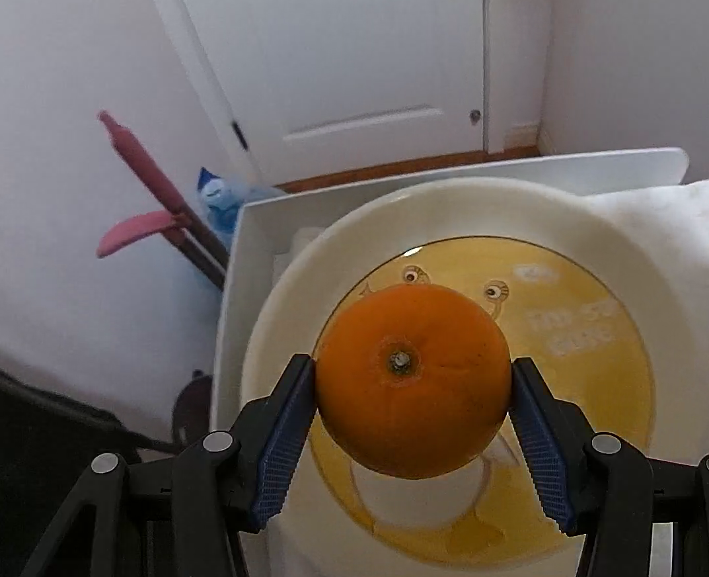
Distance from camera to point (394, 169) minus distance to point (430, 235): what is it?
41.7 inches
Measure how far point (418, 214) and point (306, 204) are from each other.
2.3 inches
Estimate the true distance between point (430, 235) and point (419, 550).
5.9 inches
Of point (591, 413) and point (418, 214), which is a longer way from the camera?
point (418, 214)
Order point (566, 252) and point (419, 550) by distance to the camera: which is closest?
point (419, 550)
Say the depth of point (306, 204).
8.3 inches
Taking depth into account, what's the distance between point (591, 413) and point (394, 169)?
47.2 inches
